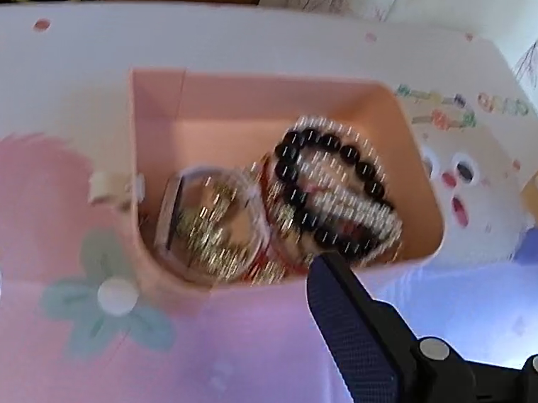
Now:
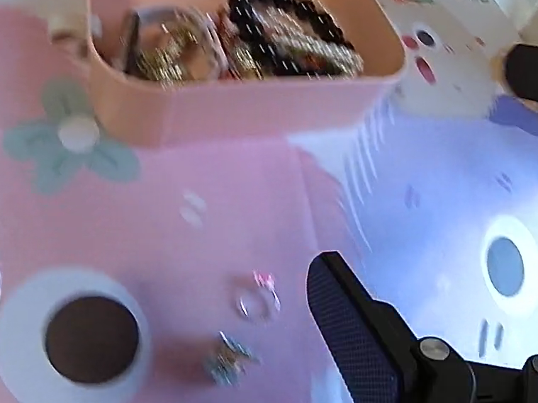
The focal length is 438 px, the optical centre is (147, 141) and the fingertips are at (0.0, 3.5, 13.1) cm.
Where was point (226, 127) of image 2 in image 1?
[261, 303]
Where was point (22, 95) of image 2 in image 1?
[61, 249]
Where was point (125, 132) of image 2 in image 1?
[163, 300]
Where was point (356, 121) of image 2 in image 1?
[386, 285]
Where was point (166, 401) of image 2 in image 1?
out of view
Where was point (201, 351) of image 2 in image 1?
out of view
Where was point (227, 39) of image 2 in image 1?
[270, 199]
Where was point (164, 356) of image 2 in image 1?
out of view
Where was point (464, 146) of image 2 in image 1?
[486, 293]
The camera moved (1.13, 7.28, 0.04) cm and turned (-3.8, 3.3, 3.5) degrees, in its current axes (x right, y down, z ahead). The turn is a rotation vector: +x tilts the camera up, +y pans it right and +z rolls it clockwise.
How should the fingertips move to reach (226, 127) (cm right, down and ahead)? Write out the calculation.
Match in image 1: (261, 303)
Lens distortion: too large to triangulate
Estimated depth ≈ 21.7 cm
Right of the camera = (x − centre x) × depth / focal length = (226 − 147) × 21.7 / 438 = 3.9 cm
Down from the camera = (y − centre y) × depth / focal length = (127 − 141) × 21.7 / 438 = -0.7 cm
From the fingertips = (right, down, depth) − fingertips = (3.9, -0.7, 21.7) − (0.0, 3.5, 13.1) = (3.9, -4.2, 8.6) cm
Between the fingers? no
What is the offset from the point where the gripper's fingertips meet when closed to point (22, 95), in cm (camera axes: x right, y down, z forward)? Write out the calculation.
Match in image 1: (61, 249)
Lens distortion: small
With the camera's turn undone = (61, 249) rotated by (3.8, -3.3, -3.5) degrees = (42, 226)
Disparity in y = 226 − 95 = 131 px
Pixels from centre = 226 − 141 = 85 px
Depth = (focal length × move down − pixels from centre × move ahead) / disparity = (438 × 7.28 − 85 × 0.04) / 131 = (3188.64 − 3.4) / 131 = 3185.24 / 131 = 24.3 cm
Right of the camera ≈ -7.2 cm
Down from the camera ≈ -2.7 cm
From the fingertips = (right, down, depth) − fingertips = (-7.2, -2.7, 24.3) − (0.0, 3.5, 13.1) = (-7.2, -6.2, 11.2) cm
Between the fingers? no
